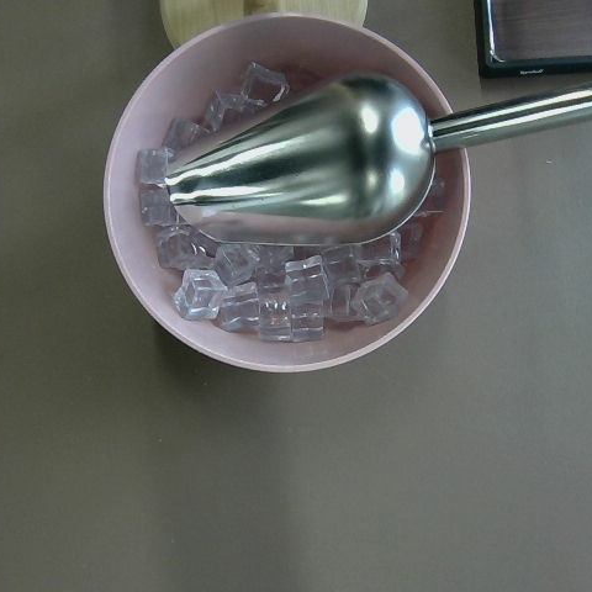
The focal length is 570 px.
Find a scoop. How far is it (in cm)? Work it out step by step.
Pixel: (331, 167)
Edge pixels: (372, 74), (424, 196)
Apparent size = sqrt((424 - 372)**2 + (196 - 74)**2) = 133 px
True size ~ 7.1 cm
Distance = focal length * true size / apparent size = 570 * 7.1 / 133 = 30.4 cm
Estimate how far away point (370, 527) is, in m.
0.390
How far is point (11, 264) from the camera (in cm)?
41.4
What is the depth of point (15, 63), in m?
0.427
